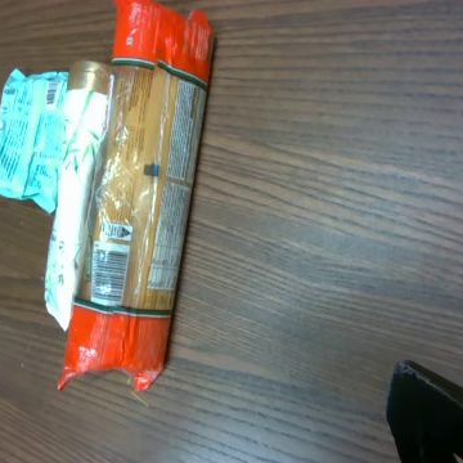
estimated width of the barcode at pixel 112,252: 2.3 cm
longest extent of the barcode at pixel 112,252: 4.3 cm
